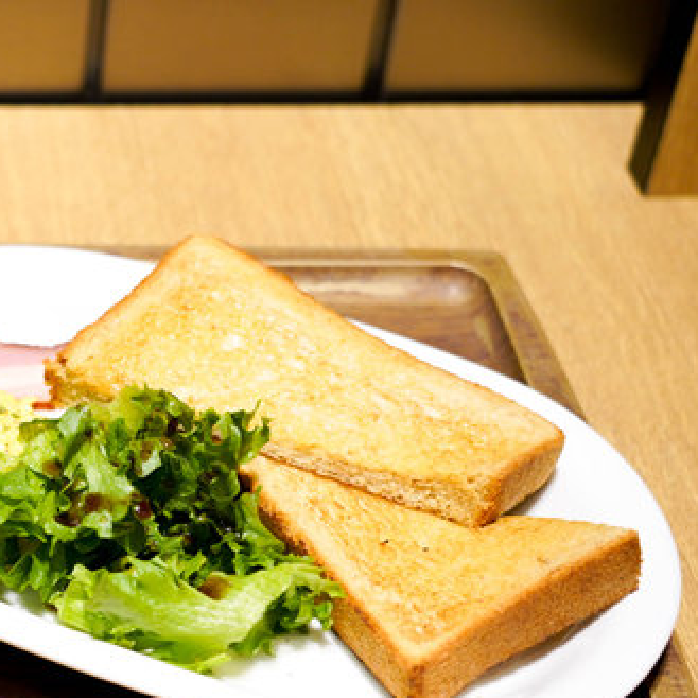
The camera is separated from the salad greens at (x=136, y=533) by sixty-six centimetres.
